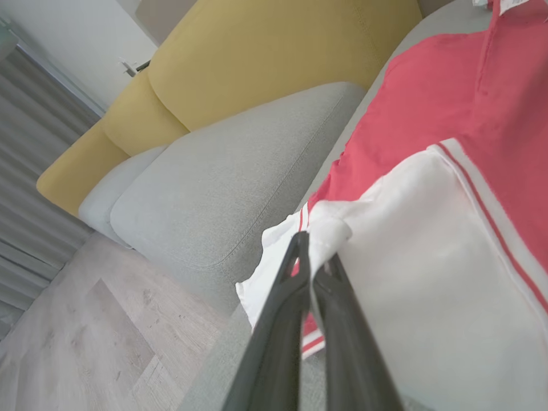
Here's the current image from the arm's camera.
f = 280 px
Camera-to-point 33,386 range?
It's 148 centimetres away.
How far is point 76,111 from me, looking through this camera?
It's about 300 centimetres away.
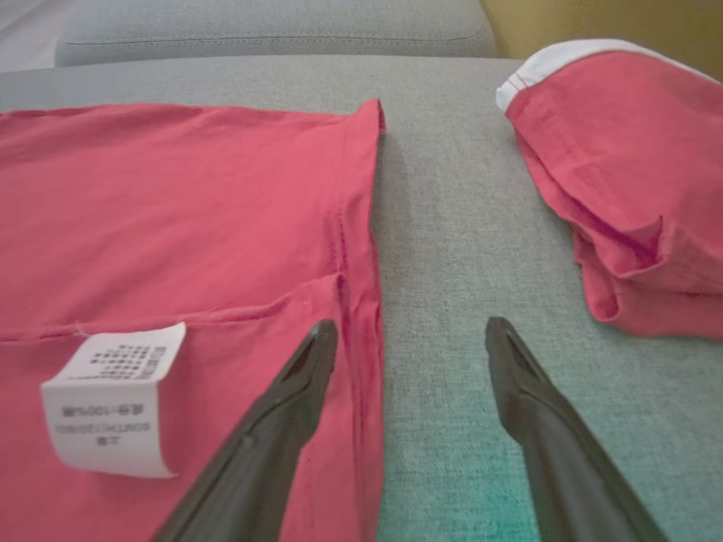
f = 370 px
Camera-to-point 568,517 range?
It's 5 centimetres away.
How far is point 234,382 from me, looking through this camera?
It's about 12 centimetres away.
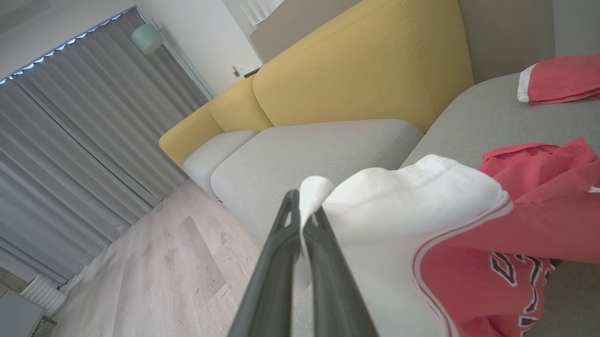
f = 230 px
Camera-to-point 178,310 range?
It's 113 centimetres away.
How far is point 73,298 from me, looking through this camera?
It's about 210 centimetres away.
